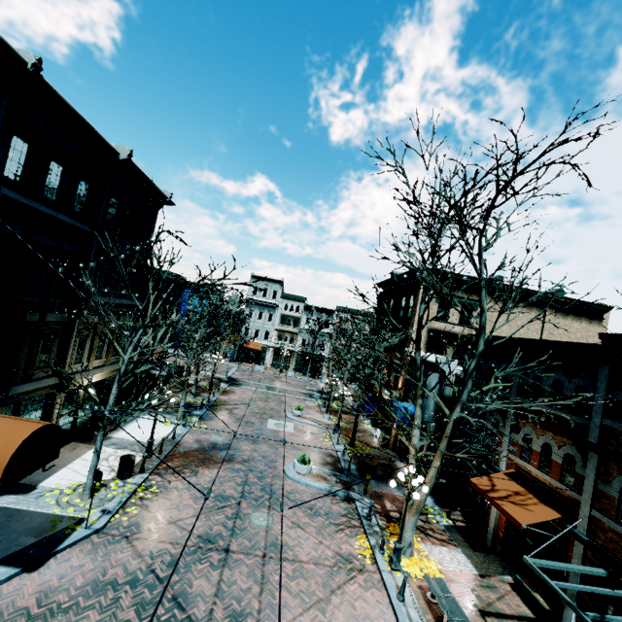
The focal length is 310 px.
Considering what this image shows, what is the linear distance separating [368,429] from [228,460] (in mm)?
14279

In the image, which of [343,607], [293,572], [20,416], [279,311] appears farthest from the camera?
[279,311]

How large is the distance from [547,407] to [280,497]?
12176 millimetres

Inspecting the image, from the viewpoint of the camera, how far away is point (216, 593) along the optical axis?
916cm

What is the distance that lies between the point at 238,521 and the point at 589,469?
12486mm

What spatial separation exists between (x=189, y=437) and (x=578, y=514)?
61.2 feet

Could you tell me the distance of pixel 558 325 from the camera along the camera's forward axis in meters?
24.4

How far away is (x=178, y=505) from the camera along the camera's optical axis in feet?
41.6

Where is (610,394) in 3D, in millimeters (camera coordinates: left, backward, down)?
(-9377, -9727, 2599)

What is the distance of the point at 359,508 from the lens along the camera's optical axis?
14.8 meters

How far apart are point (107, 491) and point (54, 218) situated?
10.9m

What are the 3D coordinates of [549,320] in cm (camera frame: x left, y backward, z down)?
(-1845, -2405, 71)

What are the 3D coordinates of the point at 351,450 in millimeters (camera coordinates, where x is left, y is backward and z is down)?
(-2825, -21781, 9768)

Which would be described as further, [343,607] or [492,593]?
[492,593]

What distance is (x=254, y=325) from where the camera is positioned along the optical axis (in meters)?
50.1

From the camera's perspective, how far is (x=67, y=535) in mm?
9969

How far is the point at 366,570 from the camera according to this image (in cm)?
1117

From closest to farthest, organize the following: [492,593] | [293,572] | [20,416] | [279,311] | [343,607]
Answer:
[343,607] < [293,572] < [492,593] < [20,416] < [279,311]

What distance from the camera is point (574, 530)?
32.2ft

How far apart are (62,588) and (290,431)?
16.1 meters

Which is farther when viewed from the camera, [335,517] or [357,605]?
[335,517]

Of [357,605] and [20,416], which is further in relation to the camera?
[20,416]

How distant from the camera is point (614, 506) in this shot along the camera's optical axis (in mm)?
9125
